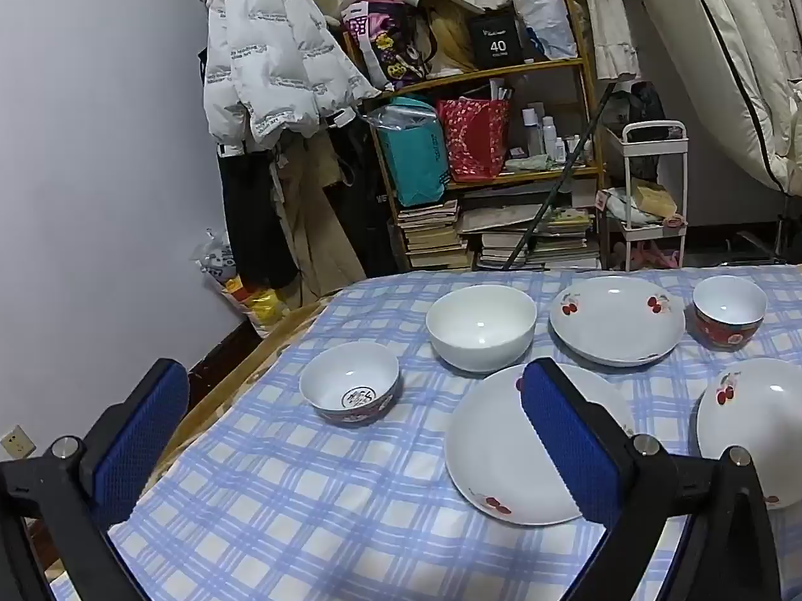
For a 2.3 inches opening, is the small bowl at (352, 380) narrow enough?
no

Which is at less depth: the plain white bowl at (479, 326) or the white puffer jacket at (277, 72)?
plain white bowl

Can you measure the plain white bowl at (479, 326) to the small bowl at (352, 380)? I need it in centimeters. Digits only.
18.0

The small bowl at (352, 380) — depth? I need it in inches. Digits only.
18.4

